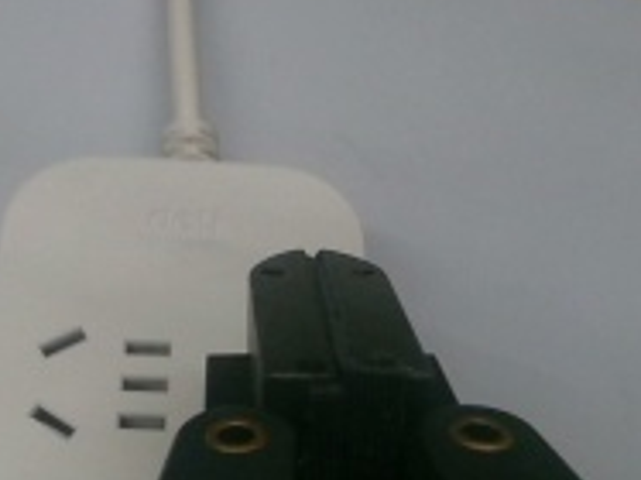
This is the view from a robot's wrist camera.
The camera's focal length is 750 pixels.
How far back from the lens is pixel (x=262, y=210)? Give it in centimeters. About 13.8 centimeters from the camera.
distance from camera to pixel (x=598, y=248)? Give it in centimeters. 19.1 centimeters, roughly.
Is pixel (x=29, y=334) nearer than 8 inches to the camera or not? Yes
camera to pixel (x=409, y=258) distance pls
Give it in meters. It's 0.179 meters away.
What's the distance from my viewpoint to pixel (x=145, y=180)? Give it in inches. Looks like 5.4 inches.
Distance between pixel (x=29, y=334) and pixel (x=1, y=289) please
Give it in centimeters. Estimated: 1.0 centimeters.
